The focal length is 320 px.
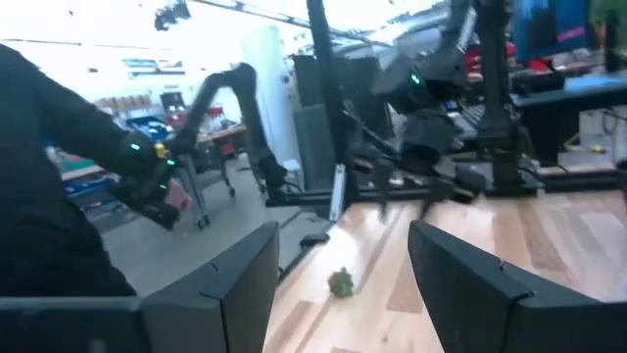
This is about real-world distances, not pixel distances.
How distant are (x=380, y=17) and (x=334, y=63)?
4.15m

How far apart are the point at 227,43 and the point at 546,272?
4.93 m

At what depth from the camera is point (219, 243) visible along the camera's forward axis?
3019 millimetres

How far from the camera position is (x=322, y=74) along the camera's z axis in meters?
0.78

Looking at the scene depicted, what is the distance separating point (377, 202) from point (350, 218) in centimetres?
10.6

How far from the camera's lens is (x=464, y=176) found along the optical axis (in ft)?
1.39

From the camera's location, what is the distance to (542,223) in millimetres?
540

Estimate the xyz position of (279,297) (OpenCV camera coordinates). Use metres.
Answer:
(-0.054, 0.184, 0.494)

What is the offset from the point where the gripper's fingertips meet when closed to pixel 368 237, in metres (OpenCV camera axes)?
(0.097, 0.098, 0.522)

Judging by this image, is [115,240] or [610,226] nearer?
[610,226]

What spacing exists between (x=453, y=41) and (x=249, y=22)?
466.7 cm

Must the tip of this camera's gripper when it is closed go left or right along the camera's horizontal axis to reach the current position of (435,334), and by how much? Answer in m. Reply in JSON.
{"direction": "right", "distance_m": 0.126}

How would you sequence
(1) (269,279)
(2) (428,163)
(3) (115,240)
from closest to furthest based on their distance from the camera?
(1) (269,279)
(2) (428,163)
(3) (115,240)

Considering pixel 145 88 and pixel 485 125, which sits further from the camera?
pixel 145 88

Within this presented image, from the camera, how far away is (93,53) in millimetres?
4071

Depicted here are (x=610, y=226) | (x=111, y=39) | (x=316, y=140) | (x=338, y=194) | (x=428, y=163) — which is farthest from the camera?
(x=111, y=39)

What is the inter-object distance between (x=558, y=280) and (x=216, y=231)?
3298 millimetres

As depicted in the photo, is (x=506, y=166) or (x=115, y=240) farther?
(x=115, y=240)

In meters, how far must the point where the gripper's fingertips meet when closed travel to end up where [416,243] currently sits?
0.02

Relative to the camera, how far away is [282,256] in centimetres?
63.0

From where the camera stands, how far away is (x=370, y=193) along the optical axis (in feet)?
2.73

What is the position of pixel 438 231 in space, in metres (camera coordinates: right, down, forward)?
(0.037, 0.016, 0.096)

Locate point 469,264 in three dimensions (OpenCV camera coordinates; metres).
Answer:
(0.036, 0.020, 0.073)

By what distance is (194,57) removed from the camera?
458.8 cm

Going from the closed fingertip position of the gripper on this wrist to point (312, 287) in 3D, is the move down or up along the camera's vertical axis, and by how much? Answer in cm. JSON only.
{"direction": "down", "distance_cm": 15.3}

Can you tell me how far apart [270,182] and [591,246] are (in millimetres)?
719

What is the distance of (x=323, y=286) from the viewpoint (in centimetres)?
49.6
